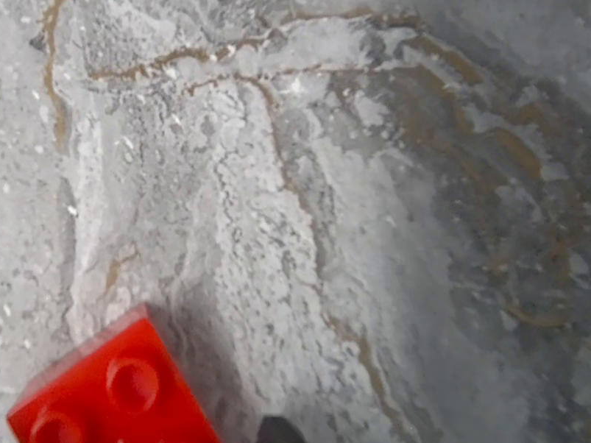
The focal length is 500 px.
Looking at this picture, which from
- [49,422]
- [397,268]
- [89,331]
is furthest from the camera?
[397,268]

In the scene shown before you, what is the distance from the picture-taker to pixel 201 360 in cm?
11.2

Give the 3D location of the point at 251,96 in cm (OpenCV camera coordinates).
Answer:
(-1.0, -2.7, 11.6)

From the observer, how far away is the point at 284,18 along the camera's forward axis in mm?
119

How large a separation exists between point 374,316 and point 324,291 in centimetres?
1.2

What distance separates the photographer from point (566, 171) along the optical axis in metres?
0.139

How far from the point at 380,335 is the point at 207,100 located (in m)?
0.062

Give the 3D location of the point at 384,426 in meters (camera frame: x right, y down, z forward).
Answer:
(0.017, 0.041, 0.125)

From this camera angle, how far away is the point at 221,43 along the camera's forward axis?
114 mm

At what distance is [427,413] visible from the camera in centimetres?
12.8

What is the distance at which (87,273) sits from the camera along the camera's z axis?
4.10 inches

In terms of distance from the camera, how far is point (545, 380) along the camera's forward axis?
0.136 m

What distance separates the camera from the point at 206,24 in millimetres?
113

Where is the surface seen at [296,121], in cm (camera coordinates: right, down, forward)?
(0.0, -2.2, 11.9)

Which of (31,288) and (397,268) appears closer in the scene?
(31,288)

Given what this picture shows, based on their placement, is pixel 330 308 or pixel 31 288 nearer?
pixel 31 288

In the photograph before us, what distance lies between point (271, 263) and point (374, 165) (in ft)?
0.104

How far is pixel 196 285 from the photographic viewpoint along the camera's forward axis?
11.2cm

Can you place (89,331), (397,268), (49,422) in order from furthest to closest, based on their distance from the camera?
1. (397,268)
2. (89,331)
3. (49,422)

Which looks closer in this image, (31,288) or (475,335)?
(31,288)

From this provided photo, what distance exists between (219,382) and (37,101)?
0.072 metres

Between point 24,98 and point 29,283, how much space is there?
3.9cm

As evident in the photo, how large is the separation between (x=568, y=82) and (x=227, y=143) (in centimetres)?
8.2
